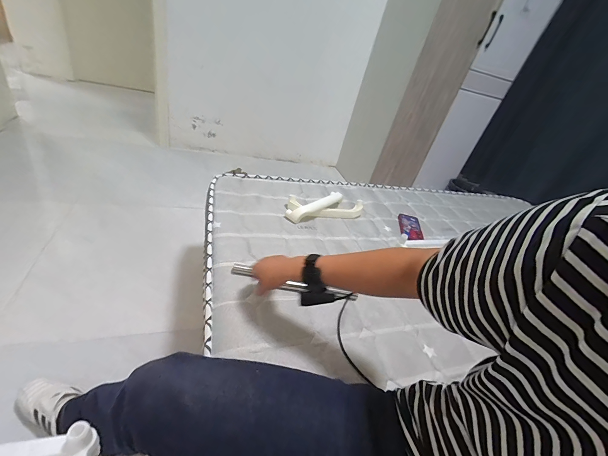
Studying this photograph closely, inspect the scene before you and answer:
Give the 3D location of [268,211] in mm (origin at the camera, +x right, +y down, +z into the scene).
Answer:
(-119, -56, 961)

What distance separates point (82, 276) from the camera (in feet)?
3.409

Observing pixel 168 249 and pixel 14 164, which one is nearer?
pixel 168 249

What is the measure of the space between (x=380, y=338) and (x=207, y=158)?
1.860 meters

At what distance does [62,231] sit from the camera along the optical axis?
1197 millimetres

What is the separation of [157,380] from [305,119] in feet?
6.552

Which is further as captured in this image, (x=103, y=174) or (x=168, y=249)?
(x=103, y=174)

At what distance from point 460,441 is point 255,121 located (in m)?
2.175

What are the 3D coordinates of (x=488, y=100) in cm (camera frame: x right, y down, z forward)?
(133.3, -92.3, 207.0)

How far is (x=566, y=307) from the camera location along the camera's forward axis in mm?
201

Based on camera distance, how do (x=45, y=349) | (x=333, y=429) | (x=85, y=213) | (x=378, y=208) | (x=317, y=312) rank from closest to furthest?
(x=333, y=429) < (x=317, y=312) < (x=45, y=349) < (x=378, y=208) < (x=85, y=213)

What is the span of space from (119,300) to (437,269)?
1.087m

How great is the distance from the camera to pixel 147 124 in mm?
2113

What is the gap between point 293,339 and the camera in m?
0.595

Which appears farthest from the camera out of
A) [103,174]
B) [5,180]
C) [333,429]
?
[5,180]

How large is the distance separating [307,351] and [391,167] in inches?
72.00

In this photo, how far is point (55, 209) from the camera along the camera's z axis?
1344mm

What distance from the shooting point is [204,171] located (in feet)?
6.721

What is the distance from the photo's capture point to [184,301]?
3.469 ft

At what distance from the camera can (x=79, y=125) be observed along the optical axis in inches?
80.20

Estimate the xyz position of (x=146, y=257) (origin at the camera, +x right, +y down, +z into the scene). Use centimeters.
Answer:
(-65.0, 12.2, 118.3)

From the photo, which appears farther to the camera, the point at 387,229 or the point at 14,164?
the point at 14,164

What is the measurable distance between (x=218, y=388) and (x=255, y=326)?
0.185 metres
